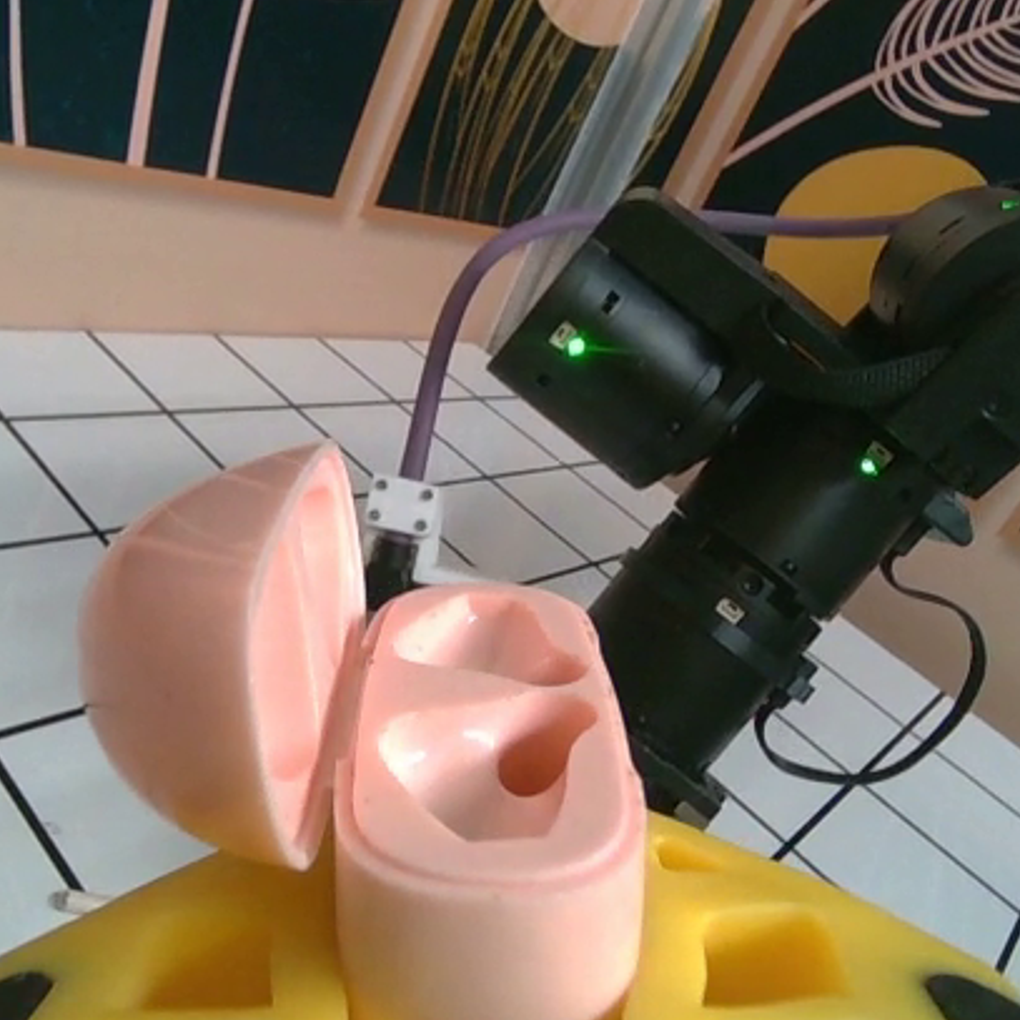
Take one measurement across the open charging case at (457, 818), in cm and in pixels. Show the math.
Actual size ≈ 4.6 cm
Opposite edges: (184, 493), (617, 1009)
Size in the image = √((617 - 184)² + (1009 - 493)²) = 674 px
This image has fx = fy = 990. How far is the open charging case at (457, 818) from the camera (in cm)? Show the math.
Distance = focal length × actual size / size in the image = 990 × 4.6 / 674 = 6.8 cm
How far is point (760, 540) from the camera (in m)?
0.271
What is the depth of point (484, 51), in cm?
73.3
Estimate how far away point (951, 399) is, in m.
0.235
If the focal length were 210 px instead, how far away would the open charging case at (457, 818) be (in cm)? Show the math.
Distance = focal length × actual size / size in the image = 210 × 4.6 / 674 = 1.4 cm
